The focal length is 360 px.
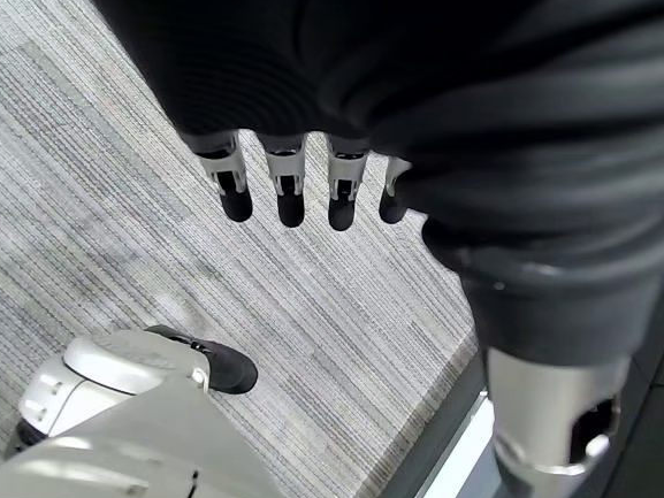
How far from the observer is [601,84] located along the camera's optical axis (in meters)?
0.040

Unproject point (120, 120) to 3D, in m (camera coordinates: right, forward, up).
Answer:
(-0.330, 0.592, 0.200)

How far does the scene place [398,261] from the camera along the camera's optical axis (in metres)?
0.729

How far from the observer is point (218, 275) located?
60.3cm

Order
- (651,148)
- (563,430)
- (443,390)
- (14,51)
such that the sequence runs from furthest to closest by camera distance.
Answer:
(443,390)
(14,51)
(563,430)
(651,148)

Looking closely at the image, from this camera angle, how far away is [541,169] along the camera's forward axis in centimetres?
4.6

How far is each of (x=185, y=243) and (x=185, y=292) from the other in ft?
0.263

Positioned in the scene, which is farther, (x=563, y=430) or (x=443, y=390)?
(x=443, y=390)

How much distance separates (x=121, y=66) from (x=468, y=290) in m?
0.716

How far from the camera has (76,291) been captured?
531 mm

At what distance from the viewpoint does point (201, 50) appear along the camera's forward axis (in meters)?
0.071

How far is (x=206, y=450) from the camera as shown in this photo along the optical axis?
0.422 ft

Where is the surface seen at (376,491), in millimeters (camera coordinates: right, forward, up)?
(82, 633, -445)

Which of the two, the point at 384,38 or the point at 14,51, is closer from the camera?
the point at 384,38

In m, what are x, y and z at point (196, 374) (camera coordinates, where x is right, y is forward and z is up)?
(-0.113, 0.297, -0.105)

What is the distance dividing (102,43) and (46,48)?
0.078 metres

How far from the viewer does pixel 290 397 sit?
609mm

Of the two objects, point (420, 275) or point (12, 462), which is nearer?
point (12, 462)

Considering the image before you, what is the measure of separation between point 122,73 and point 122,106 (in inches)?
2.21

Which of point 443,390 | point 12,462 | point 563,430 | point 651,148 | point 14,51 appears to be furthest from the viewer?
point 443,390

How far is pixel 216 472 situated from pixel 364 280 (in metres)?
0.591

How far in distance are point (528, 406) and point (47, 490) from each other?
11.2 centimetres

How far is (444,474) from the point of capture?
52.4 cm
